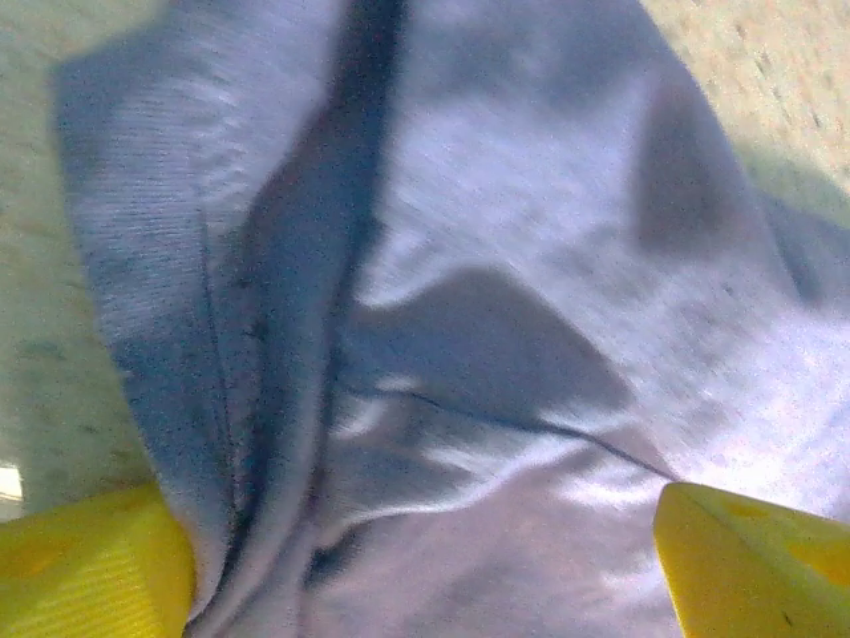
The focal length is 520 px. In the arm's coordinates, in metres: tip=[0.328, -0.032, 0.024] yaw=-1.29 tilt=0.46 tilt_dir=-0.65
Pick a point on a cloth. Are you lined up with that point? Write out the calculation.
Cloth: at (446, 279)
Going straight down, the gripper lands at: (418, 489)
Error right in the image: about 0.007 m
Error up in the image: about 0.040 m
Image right, in the arm's axes = (cos(yaw), sin(yaw)) = (cos(-1.29), sin(-1.29)) = (0.277, -0.961)
Image up, in the arm's axes = (-sin(yaw), cos(yaw)) = (0.961, 0.277)
Move = error right * image right + error up * image up = 0.007 * (0.277, -0.961) + 0.040 * (0.961, 0.277) = (0.040, 0.004) m
Goal = tip + move = (0.328, -0.032) + (0.040, 0.004) = (0.368, -0.028) m
Length of the move = sqrt(0.040^2 + 0.004^2) = 0.040 m
Lined up (within 0.02 m)? 0.040 >= 0.02, so no
